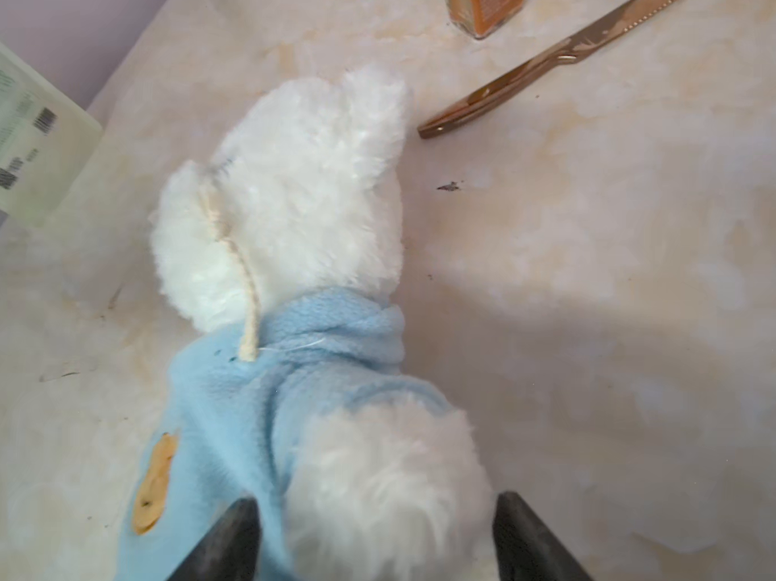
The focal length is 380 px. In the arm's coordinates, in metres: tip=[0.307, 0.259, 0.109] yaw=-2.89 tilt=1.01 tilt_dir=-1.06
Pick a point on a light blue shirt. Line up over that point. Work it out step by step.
Light blue shirt: pixel (243, 407)
Going straight down, the gripper lands at: (449, 514)
Gap right in the image ≈ -0.040 m
Gap up in the image ≈ 0.027 m
Image right, in the arm's axes = (cos(yaw), sin(yaw)) = (cos(-2.89), sin(-2.89)) = (-0.969, -0.249)
Image up, in the arm's axes = (-sin(yaw), cos(yaw)) = (0.249, -0.969)
Move = gap right × image right + gap up × image up = -0.040 × (-0.969, -0.249) + 0.027 × (0.249, -0.969) = (0.045, -0.016) m
Target = tip + move = (0.307, 0.259) + (0.045, -0.016) = (0.352, 0.243) m
Distance to move = √(0.045² + (-0.016)²) = 0.048 m
Lined up before the move (within 0.02 m)? 0.048 ≥ 0.02, so no
